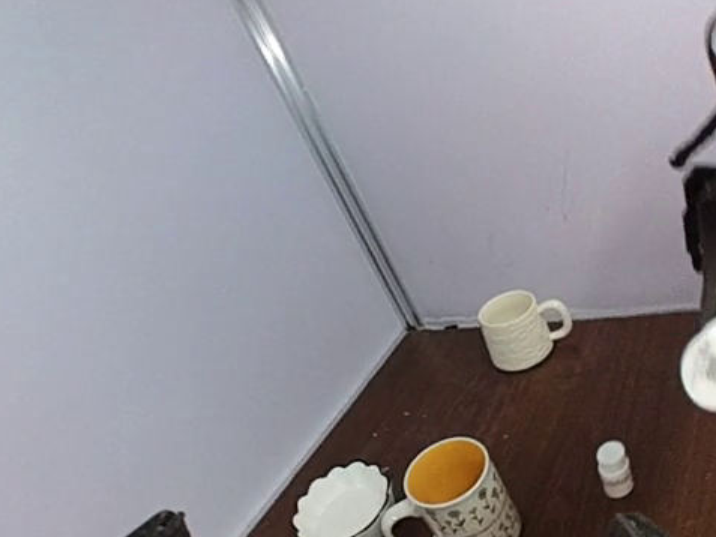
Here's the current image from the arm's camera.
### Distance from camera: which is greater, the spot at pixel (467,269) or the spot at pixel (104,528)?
The spot at pixel (467,269)

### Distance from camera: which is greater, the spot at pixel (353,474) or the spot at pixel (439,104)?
The spot at pixel (439,104)

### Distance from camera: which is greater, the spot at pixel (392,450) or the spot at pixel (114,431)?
The spot at pixel (392,450)

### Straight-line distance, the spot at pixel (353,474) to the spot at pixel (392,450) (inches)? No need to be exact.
3 inches

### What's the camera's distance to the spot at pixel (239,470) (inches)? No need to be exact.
28 inches

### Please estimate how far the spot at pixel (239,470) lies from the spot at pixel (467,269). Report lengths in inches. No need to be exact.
21 inches

